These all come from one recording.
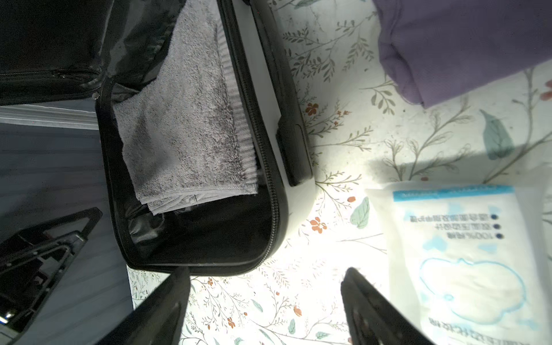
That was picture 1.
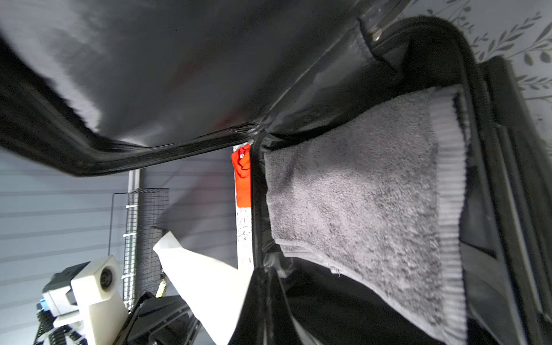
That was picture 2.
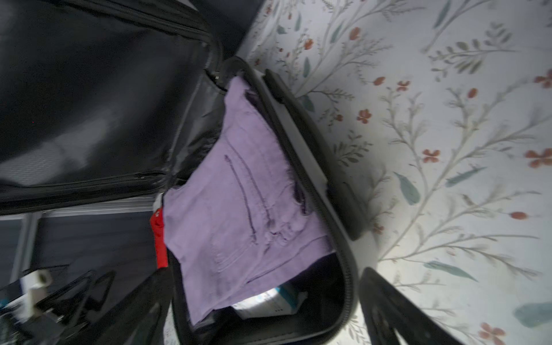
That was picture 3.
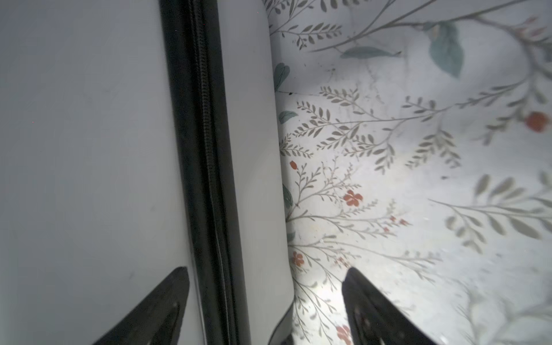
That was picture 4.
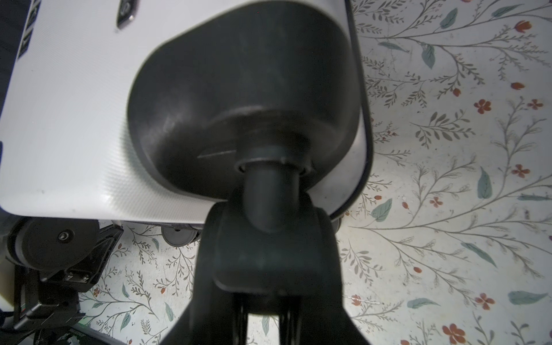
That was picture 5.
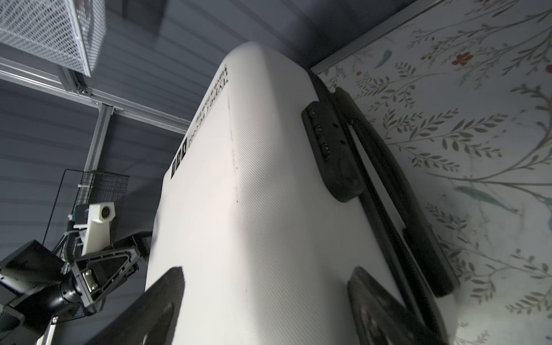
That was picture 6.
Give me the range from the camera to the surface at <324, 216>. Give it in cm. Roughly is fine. 11 cm
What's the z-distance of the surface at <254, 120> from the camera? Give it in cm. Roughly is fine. 14 cm
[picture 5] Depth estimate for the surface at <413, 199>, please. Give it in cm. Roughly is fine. 24 cm
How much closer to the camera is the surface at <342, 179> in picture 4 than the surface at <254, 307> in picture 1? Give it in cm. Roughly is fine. 13 cm
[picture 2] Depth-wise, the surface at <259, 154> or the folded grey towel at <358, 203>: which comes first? the folded grey towel at <358, 203>
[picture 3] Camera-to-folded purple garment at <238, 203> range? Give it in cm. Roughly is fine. 28 cm
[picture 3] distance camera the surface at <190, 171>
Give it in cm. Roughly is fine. 43 cm
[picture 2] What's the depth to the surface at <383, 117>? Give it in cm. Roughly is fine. 21 cm
